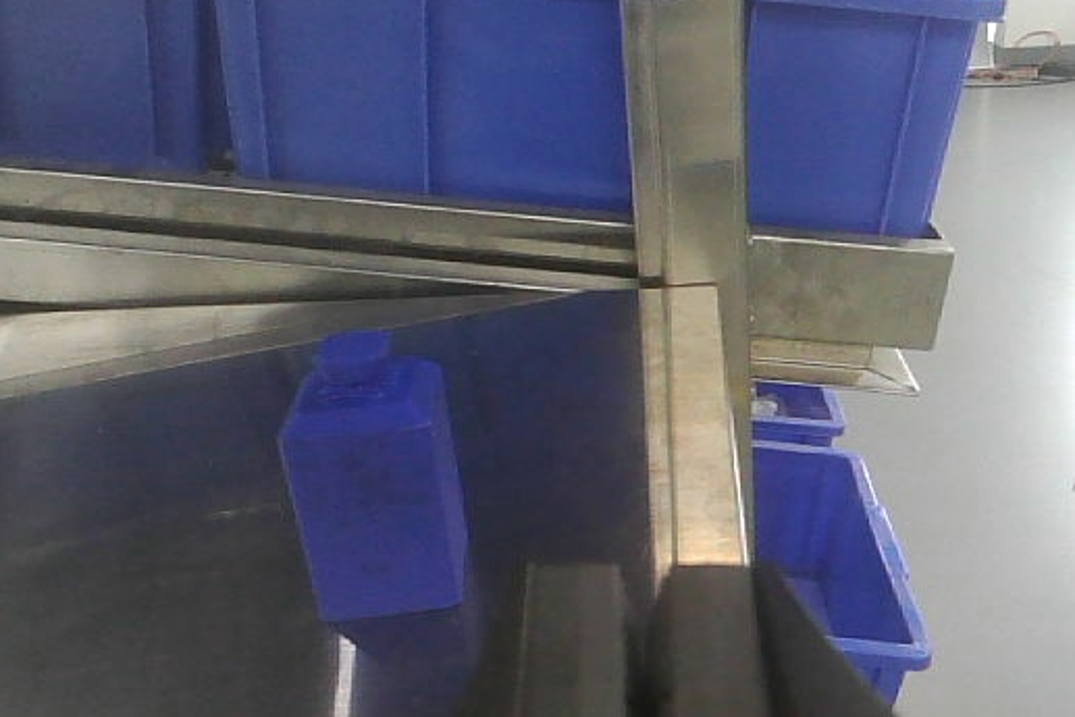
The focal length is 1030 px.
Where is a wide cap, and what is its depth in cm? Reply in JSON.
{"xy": [356, 354], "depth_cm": 32.7}
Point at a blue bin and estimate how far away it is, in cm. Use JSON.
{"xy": [836, 568], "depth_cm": 123.2}
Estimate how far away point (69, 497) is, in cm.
41.2
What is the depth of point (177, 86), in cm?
68.0
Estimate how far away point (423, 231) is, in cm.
63.0
